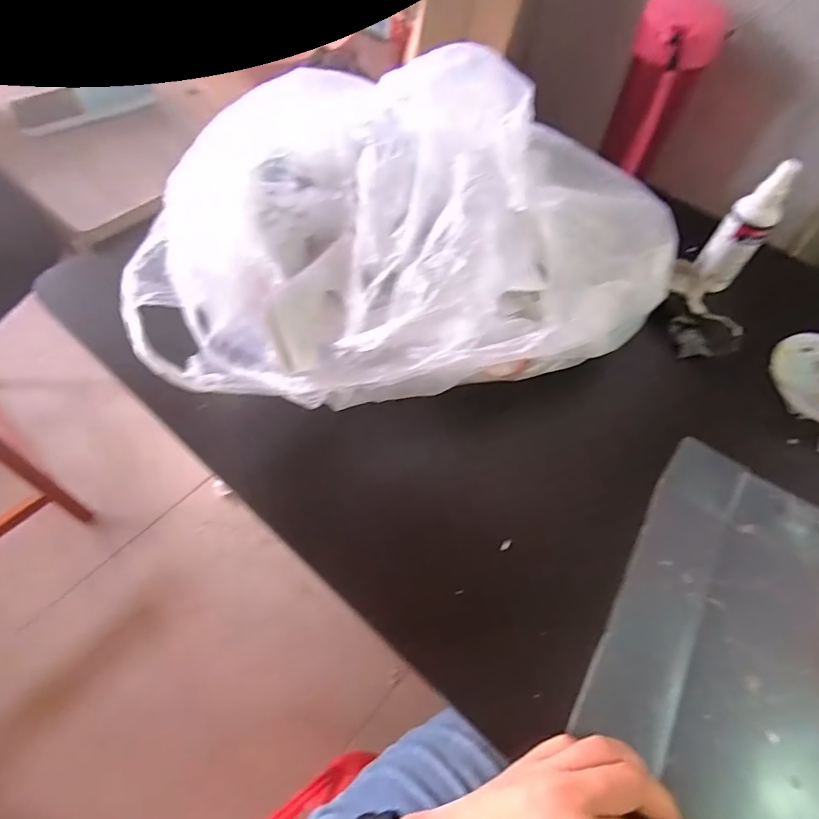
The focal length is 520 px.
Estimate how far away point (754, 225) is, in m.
0.474
